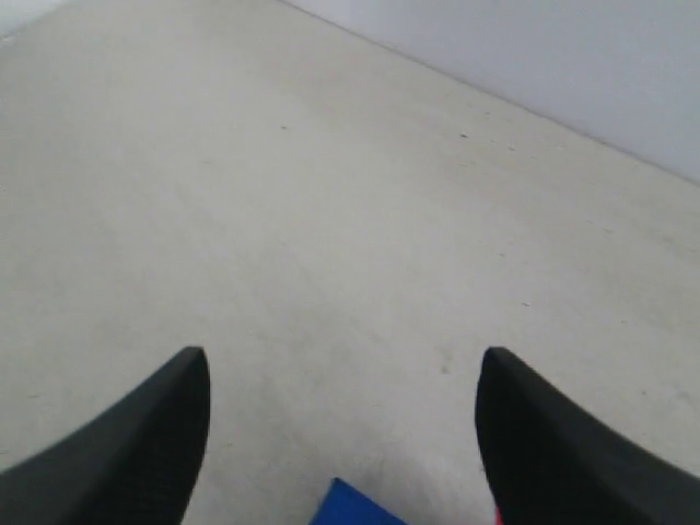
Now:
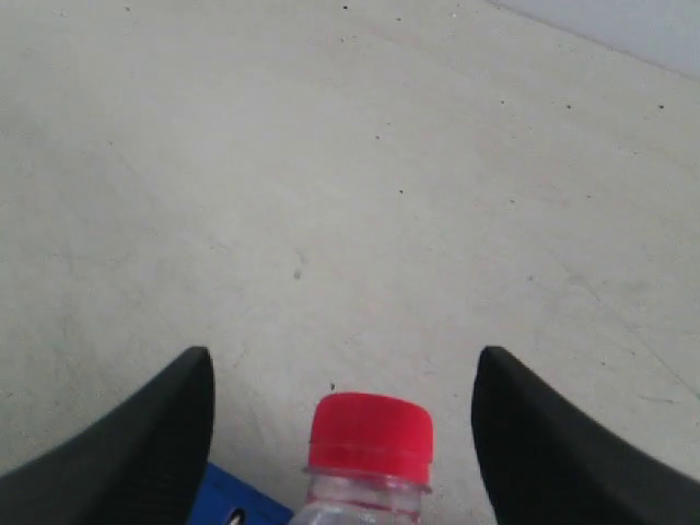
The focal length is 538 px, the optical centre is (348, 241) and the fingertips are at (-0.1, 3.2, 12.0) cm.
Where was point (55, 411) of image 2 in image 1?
[265, 464]
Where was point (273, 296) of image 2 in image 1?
[426, 387]
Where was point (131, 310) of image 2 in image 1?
[314, 386]
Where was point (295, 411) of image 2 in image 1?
[453, 483]
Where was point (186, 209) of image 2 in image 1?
[348, 305]
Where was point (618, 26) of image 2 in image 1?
out of view
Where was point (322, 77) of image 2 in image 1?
[449, 197]
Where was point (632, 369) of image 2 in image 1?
out of view
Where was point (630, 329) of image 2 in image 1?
out of view
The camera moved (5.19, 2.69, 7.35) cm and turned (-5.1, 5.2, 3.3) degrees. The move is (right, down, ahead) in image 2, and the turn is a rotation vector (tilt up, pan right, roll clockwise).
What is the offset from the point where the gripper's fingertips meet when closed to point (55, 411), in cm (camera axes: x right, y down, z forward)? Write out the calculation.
Same point in image 1: (265, 464)
Lens distortion: small
Corrected for the turn = (265, 464) rotated by (5.1, -5.2, -3.3) degrees = (229, 419)
Shift in x = 229 - 55 = 174 px
Pixels from centre = 229 - 348 = -119 px
Depth = (focal length × move right - pixels from centre × move ahead) / shift = (538 × 5.19 - (-119) × 7.35) / 174 = (2792.22 - (-874.65)) / 174 = 3666.87 / 174 = 21.1 cm
Right of the camera = (x - centre x) × depth / focal length = (55 - 348) × 21.1 / 538 = -11.5 cm
Down from the camera = (y - centre y) × depth / focal length = (411 - 241) × 21.1 / 538 = 6.7 cm
From the fingertips = (right, down, depth) - fingertips = (-11.5, 6.7, 21.1) - (-0.1, 3.2, 12.0) = (-11.4, 3.5, 9.1) cm
Between the fingers? no
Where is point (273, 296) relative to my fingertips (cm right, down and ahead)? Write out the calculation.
Same point in image 1: (426, 387)
Lens distortion: small
Corrected for the turn = (426, 387) rotated by (5.1, -5.2, -3.3) degrees = (382, 332)
Shift in x = 382 - 273 = 109 px
Pixels from centre = 382 - 348 = 34 px
Depth = (focal length × move right - pixels from centre × move ahead) / shift = (538 × 5.19 - 34 × 7.35) / 109 = (2792.22 - 249.9) / 109 = 2542.32 / 109 = 23.3 cm
Right of the camera = (x - centre x) × depth / focal length = (273 - 348) × 23.3 / 538 = -3.2 cm
Down from the camera = (y - centre y) × depth / focal length = (296 - 241) × 23.3 / 538 = 2.4 cm
From the fingertips = (right, down, depth) - fingertips = (-3.2, 2.4, 23.3) - (-0.1, 3.2, 12.0) = (-3.1, -0.8, 11.3) cm
Between the fingers? no
